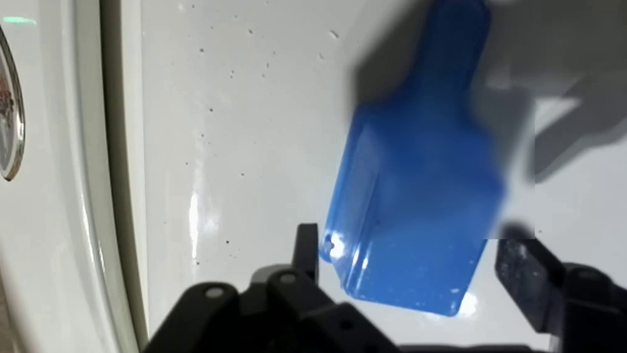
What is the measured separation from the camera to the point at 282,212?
20.5 cm

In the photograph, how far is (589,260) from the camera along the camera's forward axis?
0.217 m

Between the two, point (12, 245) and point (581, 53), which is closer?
point (581, 53)

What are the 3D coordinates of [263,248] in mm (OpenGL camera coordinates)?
(-23, -34, -212)

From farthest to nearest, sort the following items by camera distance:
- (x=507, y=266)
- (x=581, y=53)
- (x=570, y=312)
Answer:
1. (x=581, y=53)
2. (x=507, y=266)
3. (x=570, y=312)

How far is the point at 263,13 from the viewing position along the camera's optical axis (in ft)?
0.576

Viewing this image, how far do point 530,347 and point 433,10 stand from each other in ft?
0.598

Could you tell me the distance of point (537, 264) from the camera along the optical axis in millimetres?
131

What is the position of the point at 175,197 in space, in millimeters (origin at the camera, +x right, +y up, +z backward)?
(-61, -9, -202)

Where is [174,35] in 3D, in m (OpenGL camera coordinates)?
(-0.054, 0.054, -0.178)

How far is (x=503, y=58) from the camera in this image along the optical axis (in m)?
0.182

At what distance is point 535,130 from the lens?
0.193 meters

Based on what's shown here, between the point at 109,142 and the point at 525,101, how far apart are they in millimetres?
179

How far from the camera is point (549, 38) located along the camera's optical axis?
0.180 metres

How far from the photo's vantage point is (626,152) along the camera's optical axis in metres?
0.197

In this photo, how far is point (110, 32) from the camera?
0.179m

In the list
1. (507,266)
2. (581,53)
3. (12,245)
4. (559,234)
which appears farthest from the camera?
(12,245)

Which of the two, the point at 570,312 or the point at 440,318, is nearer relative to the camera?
the point at 570,312

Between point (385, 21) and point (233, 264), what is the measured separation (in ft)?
0.419

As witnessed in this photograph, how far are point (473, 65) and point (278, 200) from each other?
10.0 cm

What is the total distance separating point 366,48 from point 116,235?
144 millimetres

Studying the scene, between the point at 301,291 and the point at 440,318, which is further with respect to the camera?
the point at 440,318

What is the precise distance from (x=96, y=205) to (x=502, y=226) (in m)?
0.186
